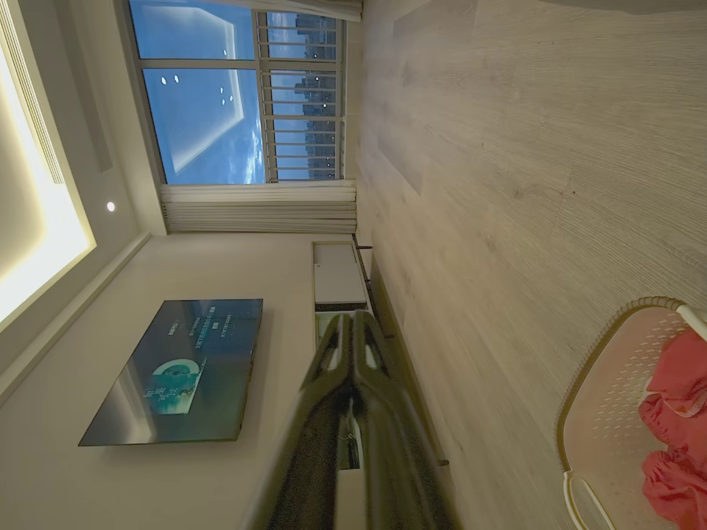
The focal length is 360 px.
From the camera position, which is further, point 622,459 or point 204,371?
point 204,371

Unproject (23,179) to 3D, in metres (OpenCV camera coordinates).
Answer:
(-2.567, -0.668, 2.761)

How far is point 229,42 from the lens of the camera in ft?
12.678

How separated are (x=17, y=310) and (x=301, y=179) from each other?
2.741m

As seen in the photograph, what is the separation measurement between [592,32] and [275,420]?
1886 millimetres

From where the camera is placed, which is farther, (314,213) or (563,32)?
(314,213)

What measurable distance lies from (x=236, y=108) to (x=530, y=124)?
13.021ft

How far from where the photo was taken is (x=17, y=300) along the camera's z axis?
259.4 cm

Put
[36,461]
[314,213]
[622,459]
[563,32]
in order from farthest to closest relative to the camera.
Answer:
[314,213] > [36,461] > [563,32] > [622,459]

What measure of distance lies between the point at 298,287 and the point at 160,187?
224.5cm

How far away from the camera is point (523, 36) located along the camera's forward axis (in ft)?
2.770

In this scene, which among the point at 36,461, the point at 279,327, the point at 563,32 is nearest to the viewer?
the point at 563,32

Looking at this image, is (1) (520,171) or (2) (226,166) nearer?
(1) (520,171)

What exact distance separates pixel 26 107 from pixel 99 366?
7.255 ft

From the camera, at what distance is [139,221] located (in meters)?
4.054

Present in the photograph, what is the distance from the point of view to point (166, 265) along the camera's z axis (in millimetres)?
3396

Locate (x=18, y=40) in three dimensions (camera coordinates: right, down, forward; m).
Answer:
(-2.528, -1.698, 2.634)

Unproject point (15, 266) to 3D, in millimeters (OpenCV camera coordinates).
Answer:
(-2480, 14, 2612)

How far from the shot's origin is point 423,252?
167.7cm

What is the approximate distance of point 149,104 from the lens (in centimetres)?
396.4

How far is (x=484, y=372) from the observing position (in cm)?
110.9

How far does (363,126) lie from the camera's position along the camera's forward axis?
342.4 centimetres

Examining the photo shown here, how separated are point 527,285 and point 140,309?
110.92 inches
